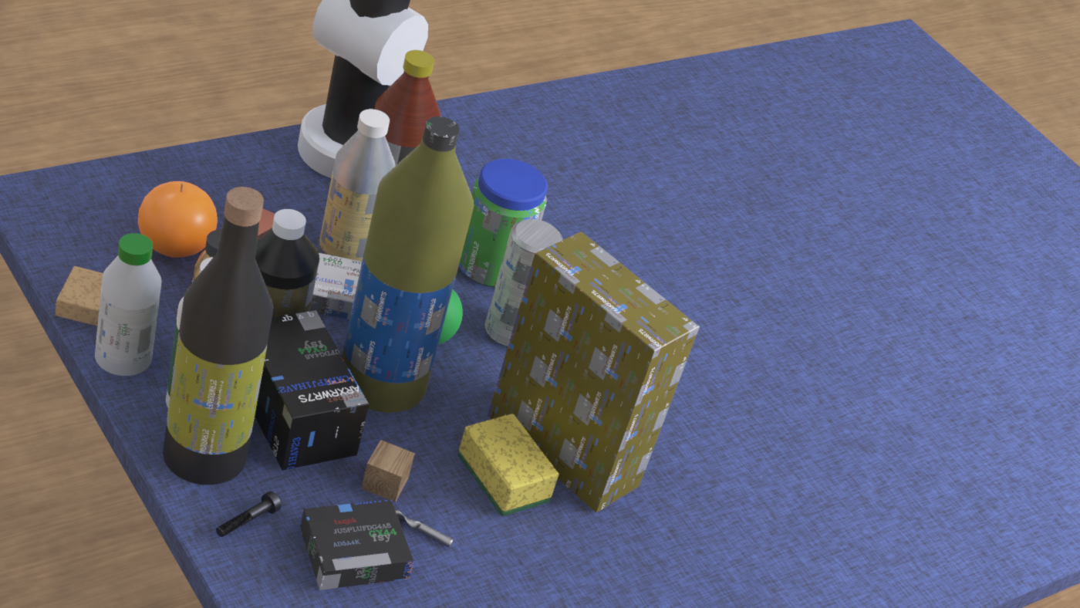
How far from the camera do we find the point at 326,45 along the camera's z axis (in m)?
1.974

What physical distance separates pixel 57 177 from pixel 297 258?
346mm

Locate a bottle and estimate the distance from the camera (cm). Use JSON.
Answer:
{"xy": [409, 271], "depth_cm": 167.3}

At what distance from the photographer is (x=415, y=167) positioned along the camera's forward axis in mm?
1633

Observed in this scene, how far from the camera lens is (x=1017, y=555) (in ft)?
6.027

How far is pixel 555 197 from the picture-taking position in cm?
211.1

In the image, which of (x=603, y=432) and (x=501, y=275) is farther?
(x=501, y=275)

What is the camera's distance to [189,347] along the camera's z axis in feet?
5.157

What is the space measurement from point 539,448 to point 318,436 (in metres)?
0.209

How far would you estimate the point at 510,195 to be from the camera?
6.202 feet

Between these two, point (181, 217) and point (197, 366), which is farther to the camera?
point (181, 217)

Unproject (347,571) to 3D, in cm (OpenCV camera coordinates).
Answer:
(-16.6, 23.1, 160.0)

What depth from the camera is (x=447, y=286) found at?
5.603ft

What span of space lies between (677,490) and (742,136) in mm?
637

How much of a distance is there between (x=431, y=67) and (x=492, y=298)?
241 mm

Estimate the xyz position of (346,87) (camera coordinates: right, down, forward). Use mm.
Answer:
(-207, -232, 1989)

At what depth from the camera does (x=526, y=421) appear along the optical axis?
1.776m
